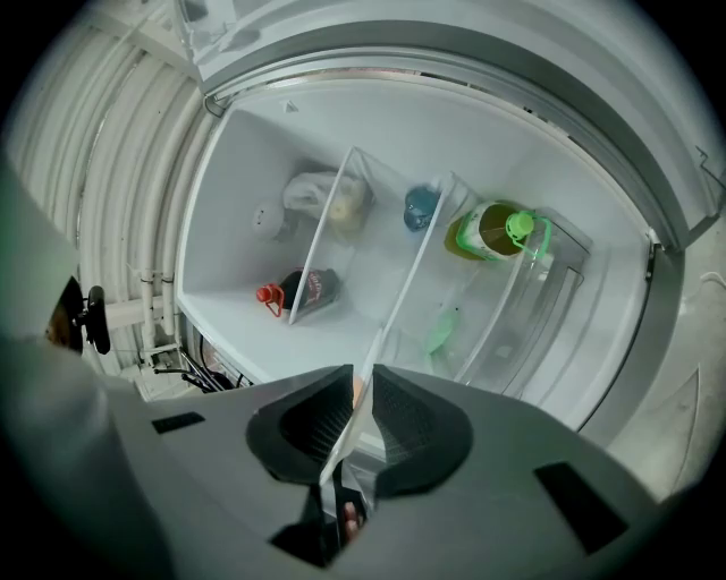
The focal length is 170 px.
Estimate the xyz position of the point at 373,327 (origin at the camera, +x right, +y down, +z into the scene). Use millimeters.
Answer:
(27, 132, 520)

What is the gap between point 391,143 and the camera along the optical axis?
24.0 cm

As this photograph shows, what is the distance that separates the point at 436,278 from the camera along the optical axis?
534 millimetres

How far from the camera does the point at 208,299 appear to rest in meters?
0.302

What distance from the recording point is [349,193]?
402 millimetres

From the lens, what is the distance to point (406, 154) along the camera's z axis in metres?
0.259

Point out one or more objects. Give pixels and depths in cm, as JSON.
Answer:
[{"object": "red-capped dark bottle", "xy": [290, 289], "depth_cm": 36.3}]

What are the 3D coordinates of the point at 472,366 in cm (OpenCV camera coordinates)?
(19.4, 14.7, 26.4)

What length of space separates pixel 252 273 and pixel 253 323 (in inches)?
7.66

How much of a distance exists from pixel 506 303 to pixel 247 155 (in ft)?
1.933

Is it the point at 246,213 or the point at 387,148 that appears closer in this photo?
the point at 387,148

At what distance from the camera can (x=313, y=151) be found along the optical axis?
342mm

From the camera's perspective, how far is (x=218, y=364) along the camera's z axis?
0.906m

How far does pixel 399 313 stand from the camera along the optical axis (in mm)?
578

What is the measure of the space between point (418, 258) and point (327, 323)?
285 millimetres

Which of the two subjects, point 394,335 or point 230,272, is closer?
point 230,272

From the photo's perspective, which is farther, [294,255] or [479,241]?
[294,255]

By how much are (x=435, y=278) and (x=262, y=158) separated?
0.586 m
